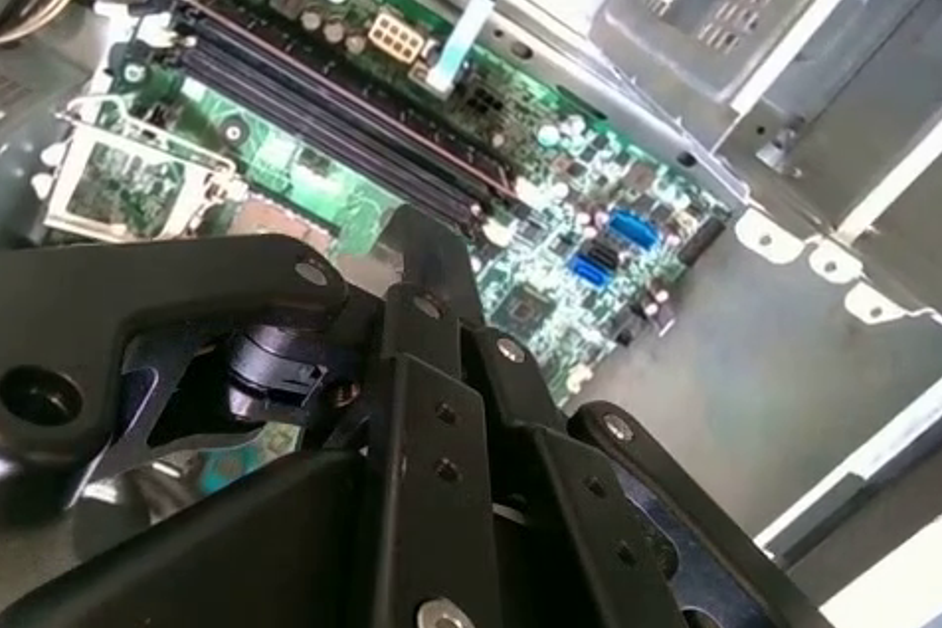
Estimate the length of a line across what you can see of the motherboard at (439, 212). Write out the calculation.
Actual size ≈ 24.6 cm
Opposite edges: (130, 44), (657, 330)
Apparent size = √((657 - 130)² + (330 - 44)²) = 600 px
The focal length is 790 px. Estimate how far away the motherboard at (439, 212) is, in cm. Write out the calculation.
Depth = focal length × actual size / apparent size = 790 × 24.6 / 600 = 32.4 cm
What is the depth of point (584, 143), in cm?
31.6
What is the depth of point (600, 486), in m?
0.092
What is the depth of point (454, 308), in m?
0.134
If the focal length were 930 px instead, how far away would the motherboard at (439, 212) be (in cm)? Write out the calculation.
Depth = focal length × actual size / apparent size = 930 × 24.6 / 600 = 38.1 cm
